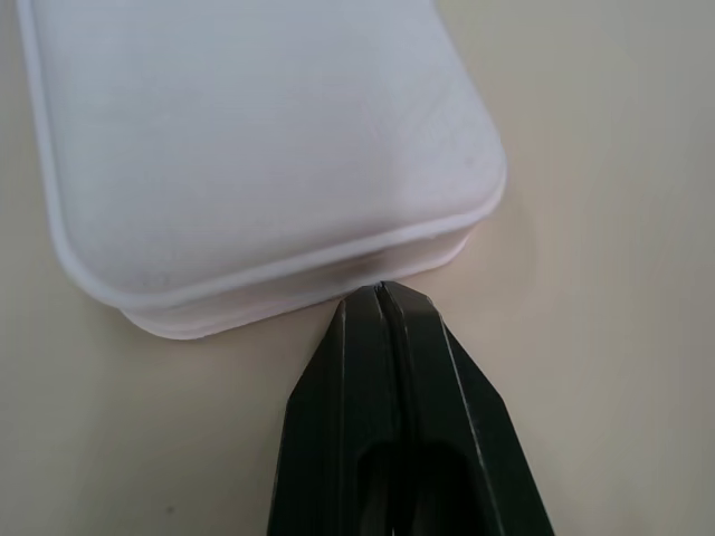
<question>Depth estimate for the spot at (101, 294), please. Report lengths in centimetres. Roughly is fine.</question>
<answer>roughly 7 centimetres</answer>
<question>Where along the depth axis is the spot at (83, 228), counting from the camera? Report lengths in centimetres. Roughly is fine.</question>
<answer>roughly 7 centimetres</answer>
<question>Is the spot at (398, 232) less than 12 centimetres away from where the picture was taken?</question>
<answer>yes</answer>
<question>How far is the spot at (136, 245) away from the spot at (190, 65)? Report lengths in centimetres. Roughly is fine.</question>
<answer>roughly 4 centimetres</answer>
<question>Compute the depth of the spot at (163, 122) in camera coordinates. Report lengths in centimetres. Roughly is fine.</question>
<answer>roughly 8 centimetres</answer>
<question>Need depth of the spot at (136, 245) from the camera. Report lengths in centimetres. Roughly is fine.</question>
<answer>roughly 7 centimetres</answer>
